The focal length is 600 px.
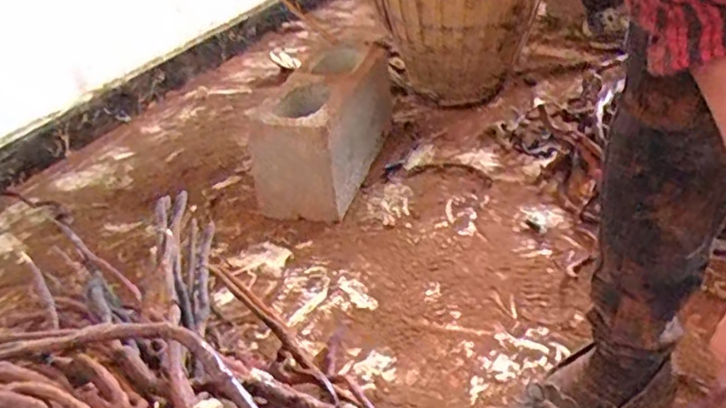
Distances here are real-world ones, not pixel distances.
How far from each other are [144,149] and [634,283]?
1.27 metres

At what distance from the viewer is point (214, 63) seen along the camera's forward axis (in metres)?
2.09

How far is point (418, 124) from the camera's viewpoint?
1402mm

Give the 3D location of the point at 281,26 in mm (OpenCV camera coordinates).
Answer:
(-315, -690, 2334)

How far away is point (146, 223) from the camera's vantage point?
1179 millimetres

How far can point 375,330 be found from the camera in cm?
83.8

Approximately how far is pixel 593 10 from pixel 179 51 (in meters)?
1.30

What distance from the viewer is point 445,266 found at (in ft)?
3.11

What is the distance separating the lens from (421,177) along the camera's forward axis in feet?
3.95

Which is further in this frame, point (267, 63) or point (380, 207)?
point (267, 63)

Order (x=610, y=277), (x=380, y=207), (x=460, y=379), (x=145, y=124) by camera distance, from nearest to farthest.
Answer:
(x=610, y=277) < (x=460, y=379) < (x=380, y=207) < (x=145, y=124)

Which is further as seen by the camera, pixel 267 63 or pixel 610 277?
pixel 267 63

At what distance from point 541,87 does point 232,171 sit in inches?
32.25

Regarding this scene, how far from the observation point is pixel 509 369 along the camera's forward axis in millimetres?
752

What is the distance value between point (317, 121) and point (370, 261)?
0.25 metres

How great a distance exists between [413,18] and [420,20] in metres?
0.02

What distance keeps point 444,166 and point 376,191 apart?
0.16 m

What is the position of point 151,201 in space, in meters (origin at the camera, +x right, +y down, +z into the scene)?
(-0.451, -0.006, 1.279)

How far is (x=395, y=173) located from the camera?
1.23 metres

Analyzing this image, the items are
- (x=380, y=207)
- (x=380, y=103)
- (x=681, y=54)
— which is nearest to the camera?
(x=681, y=54)

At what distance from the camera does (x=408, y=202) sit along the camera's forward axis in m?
1.13

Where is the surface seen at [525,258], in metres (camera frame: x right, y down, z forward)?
(0.255, 0.086, 0.943)

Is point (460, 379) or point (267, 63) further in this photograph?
point (267, 63)
